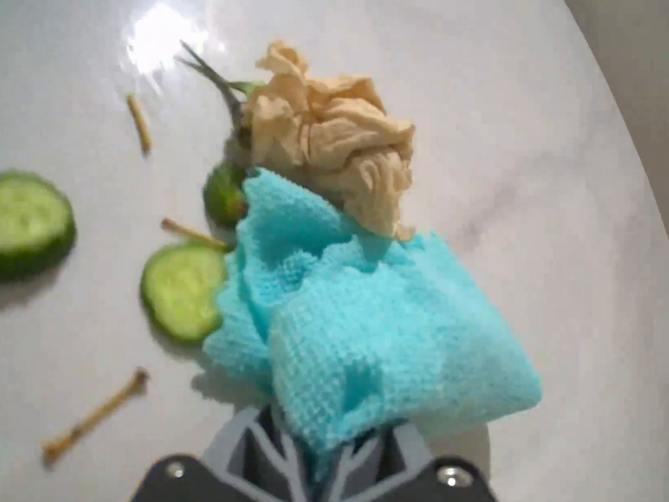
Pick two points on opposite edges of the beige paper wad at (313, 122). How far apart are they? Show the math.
True span ≈ 5.6 cm
Edge pixels: (252, 87), (411, 178)
Apparent span = √((411 - 252)² + (178 - 87)²) = 183 px
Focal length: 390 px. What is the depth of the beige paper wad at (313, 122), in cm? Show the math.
Distance from the camera = focal length × true span / apparent span = 390 × 5.6 / 183 = 11.9 cm
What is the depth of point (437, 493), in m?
0.065
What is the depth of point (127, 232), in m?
0.101
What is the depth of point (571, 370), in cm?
21.6
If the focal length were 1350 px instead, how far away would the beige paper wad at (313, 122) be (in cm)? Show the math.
Distance from the camera = focal length × true span / apparent span = 1350 × 5.6 / 183 = 41.3 cm
